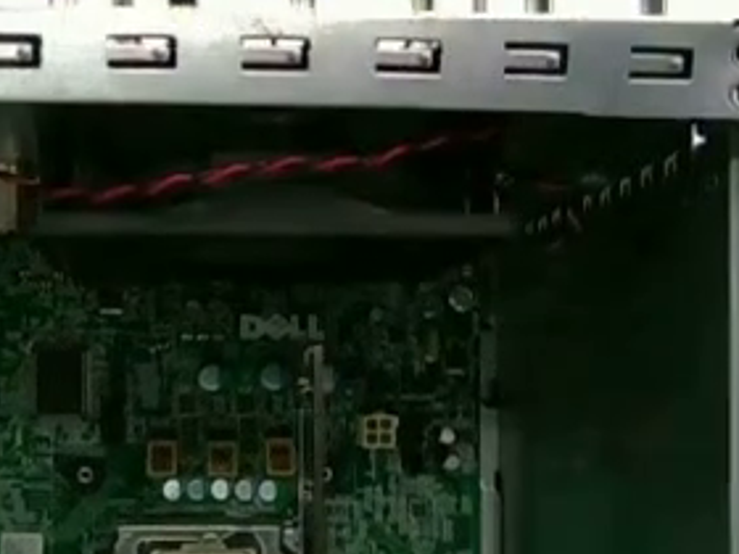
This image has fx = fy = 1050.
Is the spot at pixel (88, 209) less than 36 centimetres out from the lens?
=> yes
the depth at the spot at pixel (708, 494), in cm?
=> ~20.7 centimetres
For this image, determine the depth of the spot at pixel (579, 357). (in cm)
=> ~27.9 centimetres
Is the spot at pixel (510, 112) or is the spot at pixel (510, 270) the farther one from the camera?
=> the spot at pixel (510, 270)
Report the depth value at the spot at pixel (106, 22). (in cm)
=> ~17.2 centimetres
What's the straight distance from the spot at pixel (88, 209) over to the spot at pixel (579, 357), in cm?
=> ~14.5 centimetres
